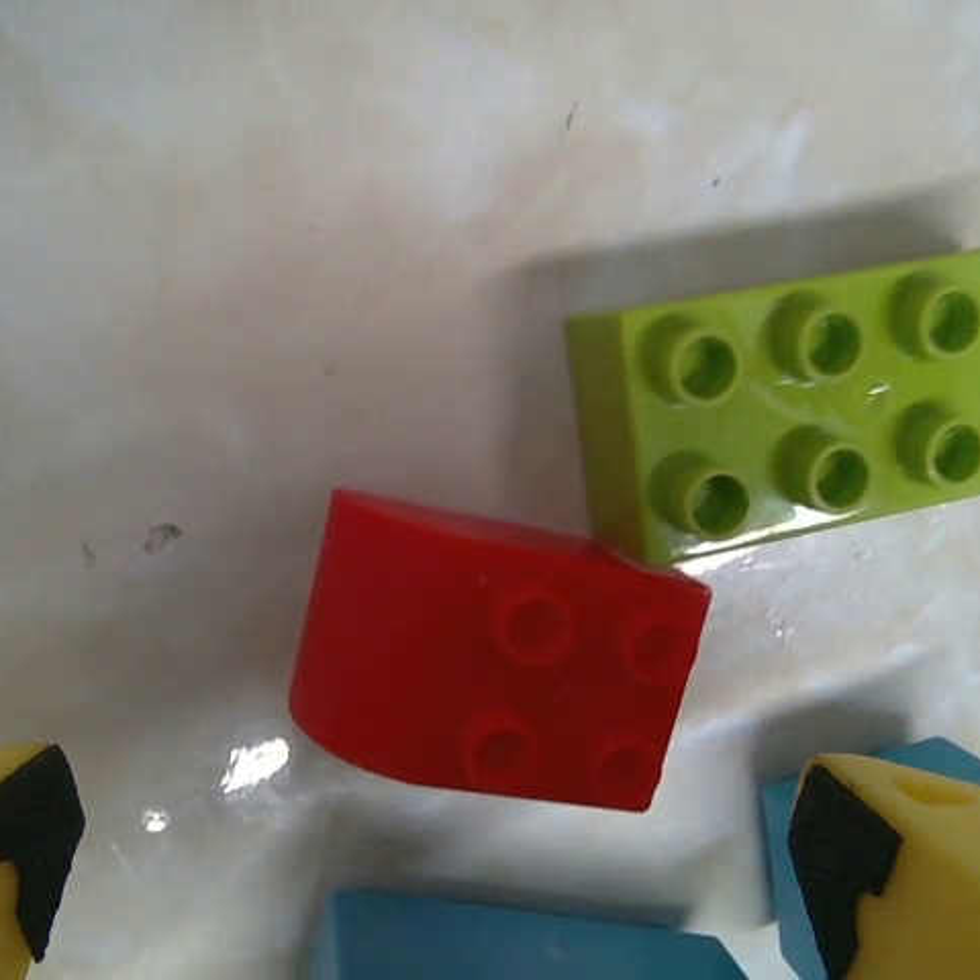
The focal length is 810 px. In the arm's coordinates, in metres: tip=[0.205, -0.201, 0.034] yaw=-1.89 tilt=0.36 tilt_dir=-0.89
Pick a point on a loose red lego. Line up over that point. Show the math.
Loose red lego: pixel (491, 664)
Where the gripper would land: (426, 776)
Error right in the picture ≈ 0.008 m
Error up in the picture ≈ 0.014 m
Picture right, in the arm's axes = (cos(yaw), sin(yaw)) = (cos(-1.89), sin(-1.89)) = (-0.314, -0.949)
Picture up, in the arm's axes = (-sin(yaw), cos(yaw)) = (0.949, -0.314)
Move = error right * picture right + error up * picture up = 0.008 * (-0.314, -0.949) + 0.014 * (0.949, -0.314) = (0.011, -0.012) m
Target = tip + move = (0.205, -0.201) + (0.011, -0.012) = (0.216, -0.213) m
Distance to move = sqrt(0.011^2 + (-0.012)^2) = 0.016 m
Lined up to begin with (within 0.02 m)? 0.016 < 0.02, so yes
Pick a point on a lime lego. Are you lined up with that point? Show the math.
Lime lego: pixel (838, 399)
Where the gripper would land: (426, 776)
Error right in the picture ≈ 0.051 m
Error up in the picture ≈ 0.045 m
Picture right, in the arm's axes = (cos(yaw), sin(yaw)) = (cos(-1.89), sin(-1.89)) = (-0.314, -0.949)
Picture up, in the arm's axes = (-sin(yaw), cos(yaw)) = (0.949, -0.314)
Move = error right * picture right + error up * picture up = 0.051 * (-0.314, -0.949) + 0.045 * (0.949, -0.314) = (0.027, -0.063) m
Target = tip + move = (0.205, -0.201) + (0.027, -0.063) = (0.232, -0.264) m
Distance to move = sqrt(0.027^2 + (-0.063)^2) = 0.069 m
Lined up (within 0.02 m)? 0.069 >= 0.02, so no
